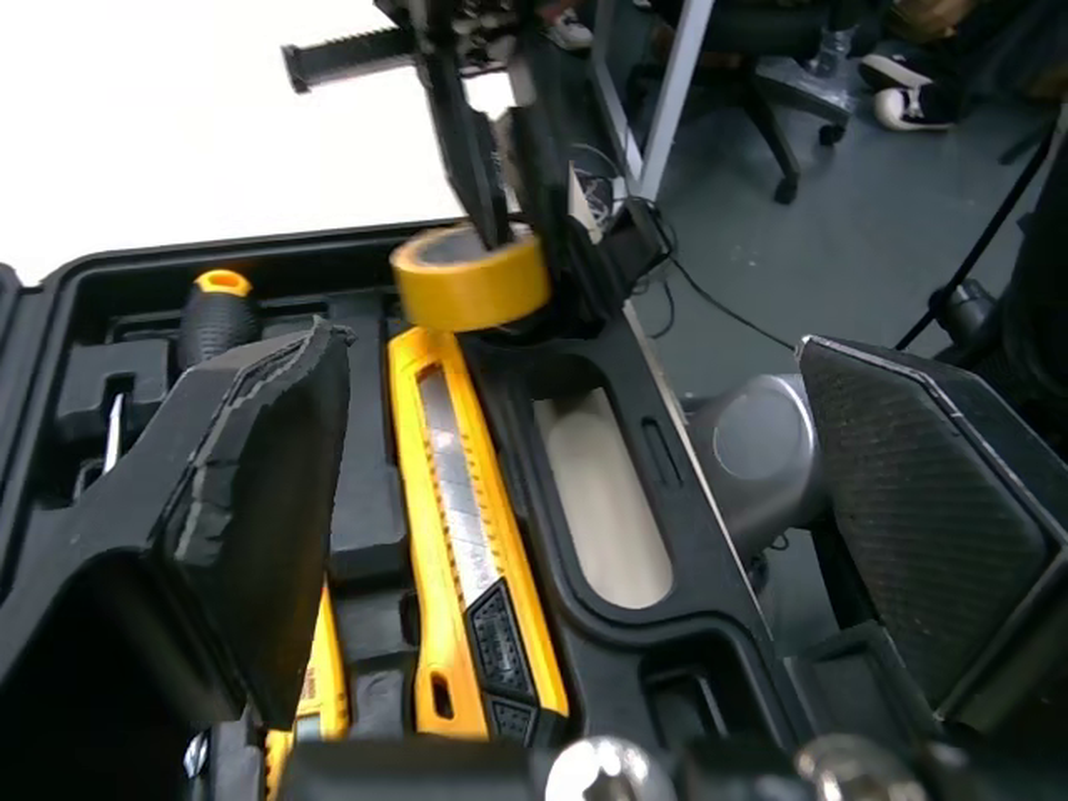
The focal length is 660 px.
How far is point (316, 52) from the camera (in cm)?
21.4
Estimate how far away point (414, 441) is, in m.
0.21
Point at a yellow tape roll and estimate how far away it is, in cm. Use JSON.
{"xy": [458, 287], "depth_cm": 20.7}
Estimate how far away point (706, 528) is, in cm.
19.2
